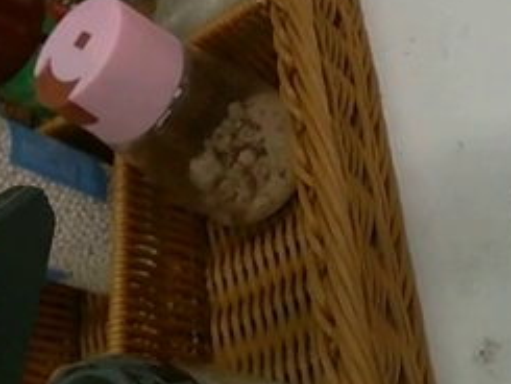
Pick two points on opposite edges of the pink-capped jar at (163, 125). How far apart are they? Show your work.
Physical size: about 5.0 cm
Opposite edges: (140, 168), (203, 55)
Apparent size = sqrt((203 - 140)^2 + (168 - 55)^2) = 129 px
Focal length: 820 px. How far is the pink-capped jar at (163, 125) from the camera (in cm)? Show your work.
Depth = focal length * physical size / apparent size = 820 * 5.0 / 129 = 31.8 cm
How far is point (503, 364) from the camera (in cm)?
27.4
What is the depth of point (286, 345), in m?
0.32
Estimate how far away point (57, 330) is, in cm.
38.6
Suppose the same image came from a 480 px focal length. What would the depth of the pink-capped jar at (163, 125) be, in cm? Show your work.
Depth = focal length * physical size / apparent size = 480 * 5.0 / 129 = 18.6 cm
